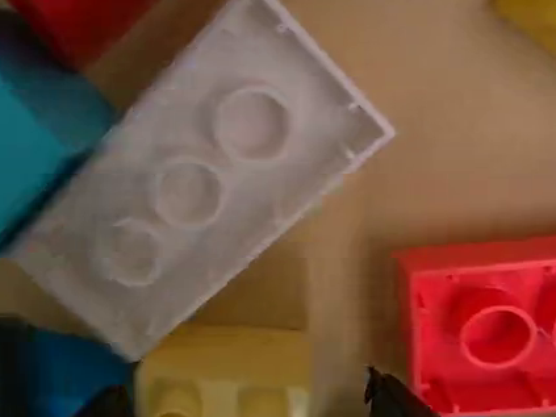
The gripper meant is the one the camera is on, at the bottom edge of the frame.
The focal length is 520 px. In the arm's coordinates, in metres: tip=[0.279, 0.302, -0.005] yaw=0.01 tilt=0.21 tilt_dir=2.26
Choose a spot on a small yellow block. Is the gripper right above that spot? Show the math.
Small yellow block: pixel (222, 411)
Where the gripper would land: (251, 407)
Error right in the image ≈ -0.004 m
Error up in the image ≈ 0.004 m
Image right, in the arm's axes = (cos(yaw), sin(yaw)) = (cos(0.01), sin(0.01)) = (1.000, 0.010)
Image up, in the arm's axes = (-sin(yaw), cos(yaw)) = (-0.010, 1.000)
Move = error right × image right + error up × image up = -0.004 × (1.000, 0.010) + 0.004 × (-0.010, 1.000) = (-0.004, 0.004) m
Goal = tip + move = (0.279, 0.302) + (-0.004, 0.004) = (0.275, 0.306) m
Length of the move = √((-0.004)² + 0.004²) = 0.006 m
Lined up (within 0.02 m)? 0.006 < 0.02, so yes
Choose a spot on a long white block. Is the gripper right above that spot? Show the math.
Long white block: pixel (212, 170)
Where the gripper would land: (251, 407)
Error right in the image ≈ -0.007 m
Error up in the image ≈ 0.044 m
Image right, in the arm's axes = (cos(yaw), sin(yaw)) = (cos(0.01), sin(0.01)) = (1.000, 0.010)
Image up, in the arm's axes = (-sin(yaw), cos(yaw)) = (-0.010, 1.000)
Move = error right × image right + error up × image up = -0.007 × (1.000, 0.010) + 0.044 × (-0.010, 1.000) = (-0.007, 0.044) m
Goal = tip + move = (0.279, 0.302) + (-0.007, 0.044) = (0.272, 0.346) m
Length of the move = √((-0.007)² + 0.044²) = 0.045 m
Lined up (within 0.02 m)? 0.045 ≥ 0.02, so no
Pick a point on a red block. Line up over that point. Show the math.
Red block: pixel (540, 321)
Where the gripper would land: (251, 407)
Error right in the image ≈ 0.052 m
Error up in the image ≈ 0.016 m
Image right, in the arm's axes = (cos(yaw), sin(yaw)) = (cos(0.01), sin(0.01)) = (1.000, 0.010)
Image up, in the arm's axes = (-sin(yaw), cos(yaw)) = (-0.010, 1.000)
Move = error right × image right + error up × image up = 0.052 × (1.000, 0.010) + 0.016 × (-0.010, 1.000) = (0.052, 0.017) m
Goal = tip + move = (0.279, 0.302) + (0.052, 0.017) = (0.331, 0.319) m
Length of the move = √(0.052² + 0.017²) = 0.055 m
Lined up to begin with (within 0.02 m)? 0.055 ≥ 0.02, so no
